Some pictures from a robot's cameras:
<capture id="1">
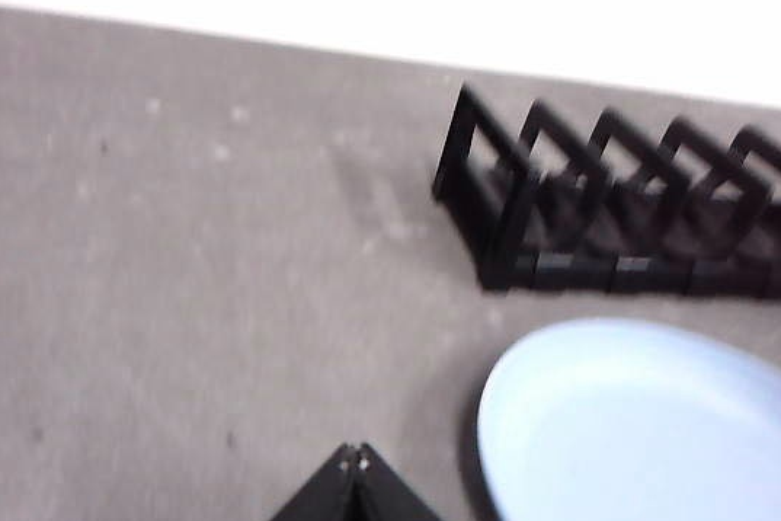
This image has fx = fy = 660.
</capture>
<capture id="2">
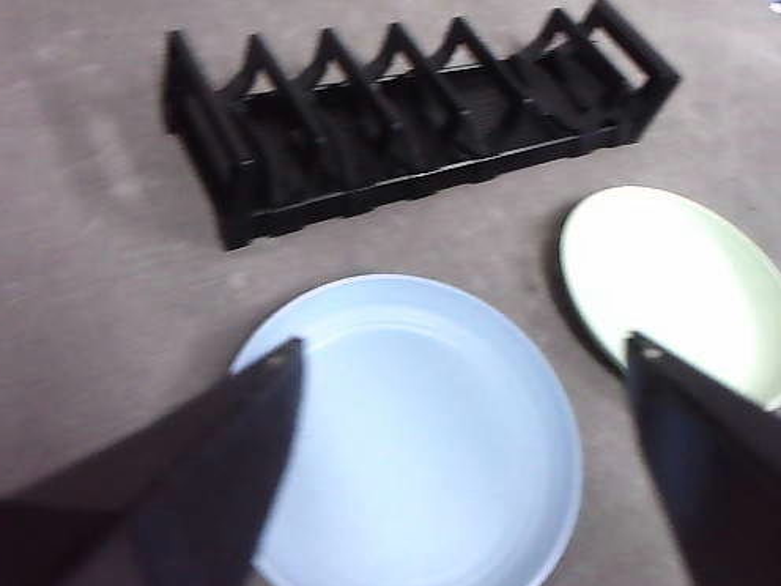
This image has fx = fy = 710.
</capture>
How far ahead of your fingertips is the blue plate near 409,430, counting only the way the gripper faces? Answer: 8.8 in
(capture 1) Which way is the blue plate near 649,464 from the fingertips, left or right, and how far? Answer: Right 5.3 in
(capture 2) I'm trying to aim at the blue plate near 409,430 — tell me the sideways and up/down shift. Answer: Left 1.2 in / down 7.3 in
